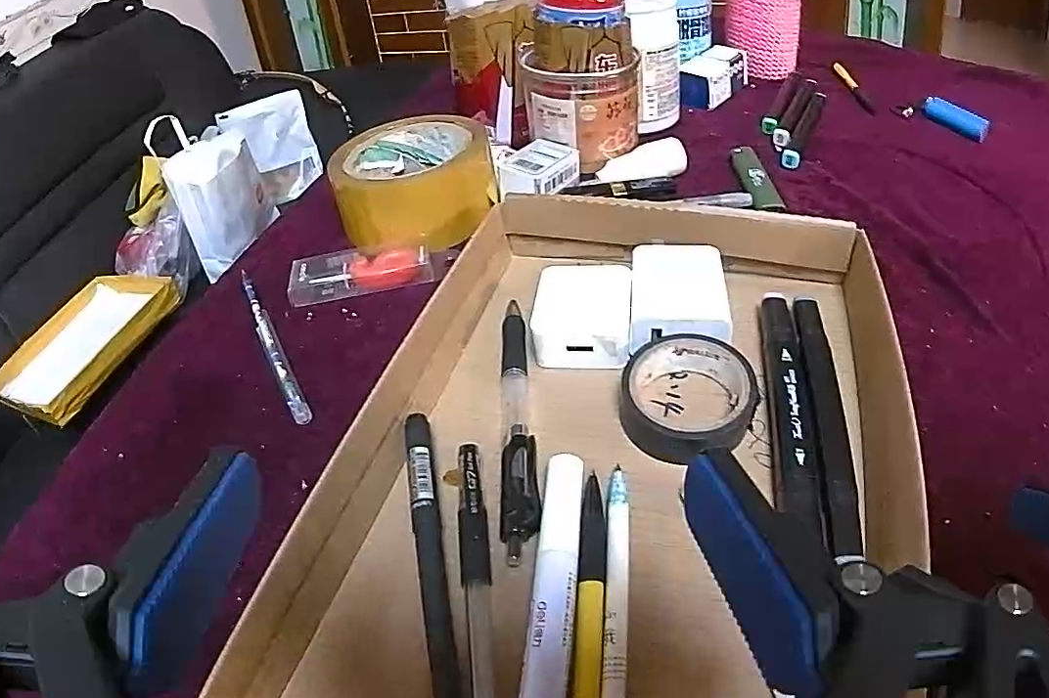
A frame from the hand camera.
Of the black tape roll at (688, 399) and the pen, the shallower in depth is the black tape roll.
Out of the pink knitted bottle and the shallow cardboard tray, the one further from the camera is the pink knitted bottle.
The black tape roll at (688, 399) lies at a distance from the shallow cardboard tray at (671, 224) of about ten centimetres.
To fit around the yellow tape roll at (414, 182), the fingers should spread ten centimetres.
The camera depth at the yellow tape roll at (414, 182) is thirty-five centimetres.
